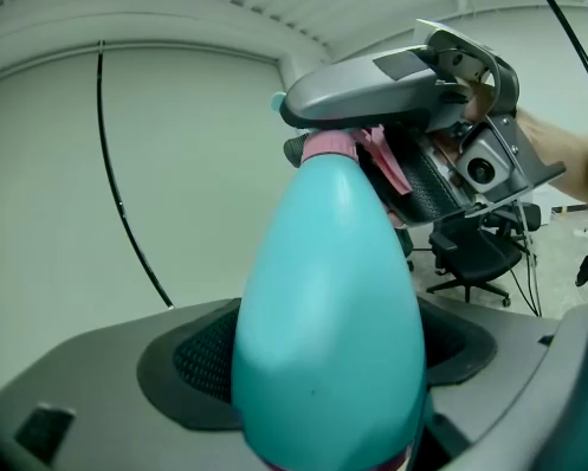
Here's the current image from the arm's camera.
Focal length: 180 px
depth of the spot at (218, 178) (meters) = 1.359
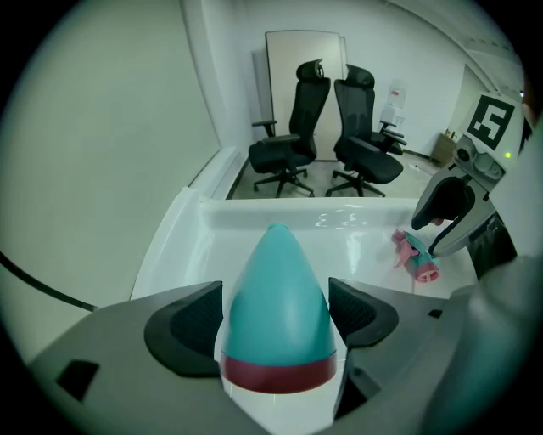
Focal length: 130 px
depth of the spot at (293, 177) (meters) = 1.322
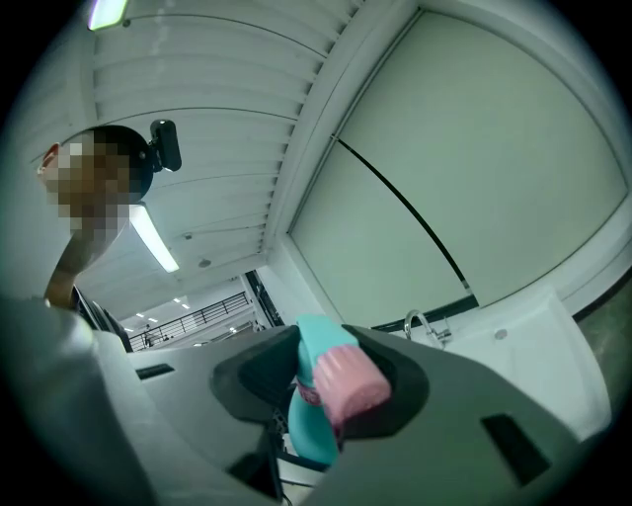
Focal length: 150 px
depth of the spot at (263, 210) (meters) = 2.396
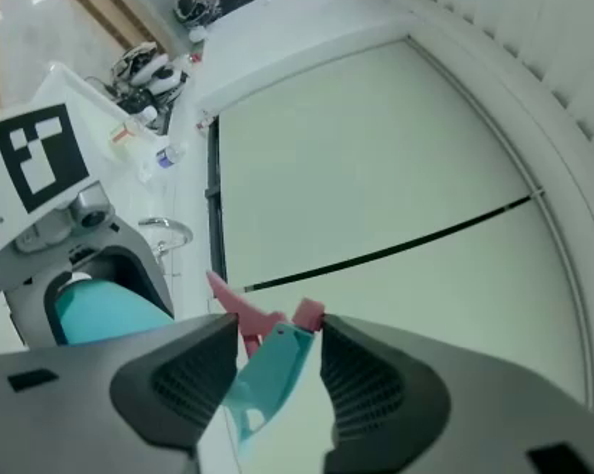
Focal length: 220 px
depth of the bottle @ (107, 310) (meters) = 0.116
